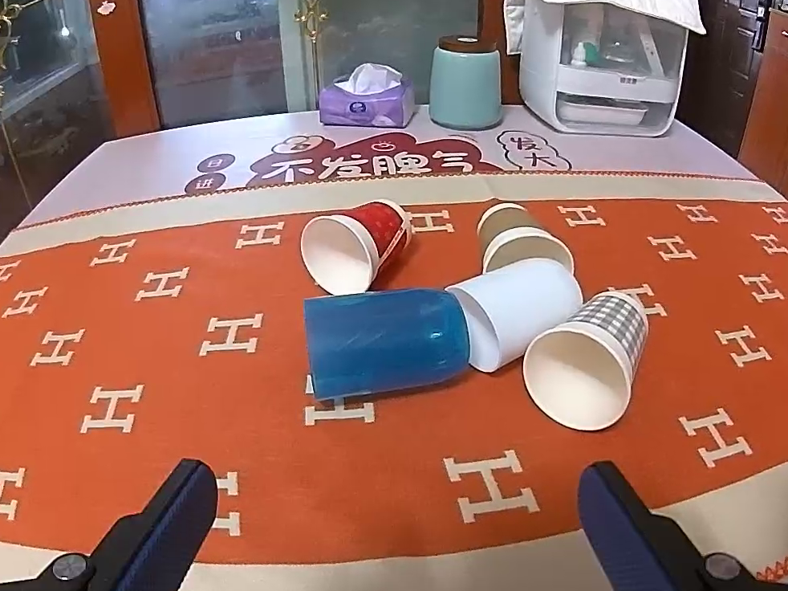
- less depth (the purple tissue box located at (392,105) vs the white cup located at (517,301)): The white cup.
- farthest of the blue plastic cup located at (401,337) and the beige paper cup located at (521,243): The beige paper cup.
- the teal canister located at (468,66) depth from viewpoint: 64.5 centimetres.
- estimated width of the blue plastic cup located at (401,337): 6.5 centimetres.
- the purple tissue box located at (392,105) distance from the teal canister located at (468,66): 12.9 centimetres.
